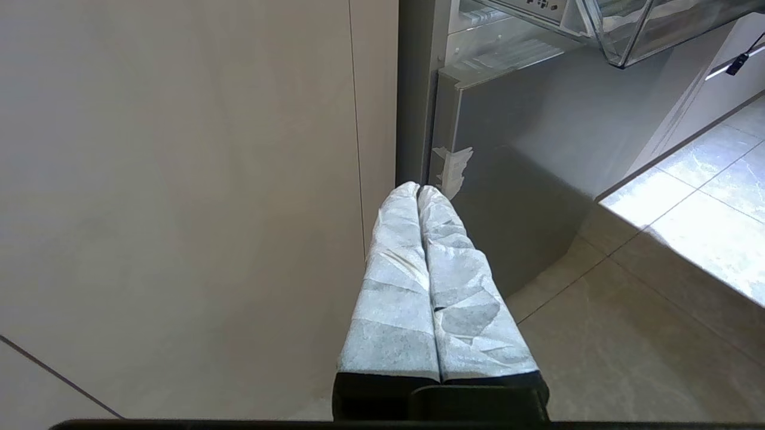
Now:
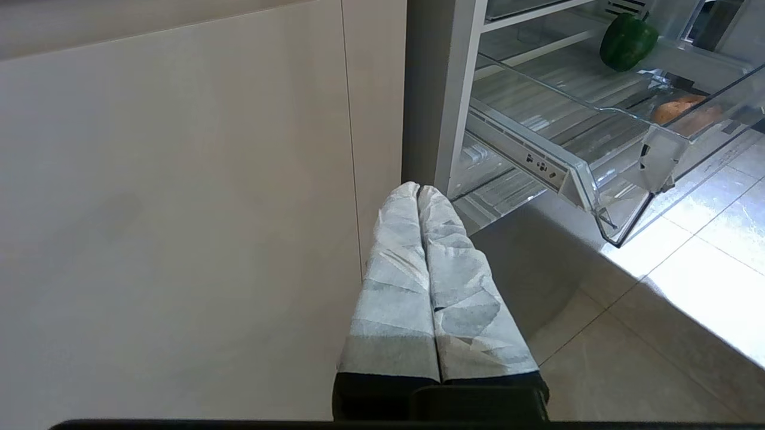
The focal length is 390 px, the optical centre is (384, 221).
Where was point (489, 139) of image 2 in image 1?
out of view
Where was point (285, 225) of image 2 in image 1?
[275, 41]
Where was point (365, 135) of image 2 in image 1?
out of view
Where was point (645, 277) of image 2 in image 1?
[648, 227]
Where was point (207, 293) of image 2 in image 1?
[190, 105]
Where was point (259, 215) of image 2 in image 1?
[247, 14]
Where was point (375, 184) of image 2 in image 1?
[370, 21]
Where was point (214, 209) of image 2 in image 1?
out of view
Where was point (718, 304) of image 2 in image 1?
[721, 252]
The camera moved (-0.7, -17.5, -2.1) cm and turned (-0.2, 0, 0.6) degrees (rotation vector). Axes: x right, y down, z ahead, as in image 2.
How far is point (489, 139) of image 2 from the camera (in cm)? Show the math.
Match in image 1: out of view, so can't triangulate
Depth by eye: about 48.3 cm
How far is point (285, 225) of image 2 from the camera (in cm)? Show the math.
Match in image 1: (275, 41)
Lens distortion: small
Without the rotation = (275, 41) rotated by (0.2, 0, -0.6) degrees = (273, 41)
Parallax in y = 41 - 225 = -184 px
Pixels from centre = 41 - 221 = -180 px
Depth = (focal length * move down - pixels from centre * move ahead) / parallax = (390 * (-17.5) - (-180) * (-2.1)) / (-184) = (-6825 - 378) / (-184) = -7203 / (-184) = 39.1 cm
